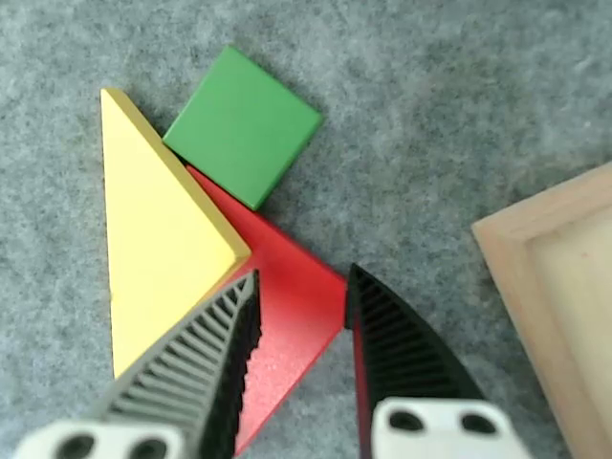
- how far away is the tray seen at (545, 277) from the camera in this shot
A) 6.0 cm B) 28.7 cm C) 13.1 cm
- C) 13.1 cm
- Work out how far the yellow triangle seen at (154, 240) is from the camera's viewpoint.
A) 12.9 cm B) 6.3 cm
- A) 12.9 cm
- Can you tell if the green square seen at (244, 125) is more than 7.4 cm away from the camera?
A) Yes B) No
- A) Yes
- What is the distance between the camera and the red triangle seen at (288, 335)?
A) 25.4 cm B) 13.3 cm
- B) 13.3 cm
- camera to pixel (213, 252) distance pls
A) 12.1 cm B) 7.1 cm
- A) 12.1 cm
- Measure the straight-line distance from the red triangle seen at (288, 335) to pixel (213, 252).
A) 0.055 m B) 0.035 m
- B) 0.035 m
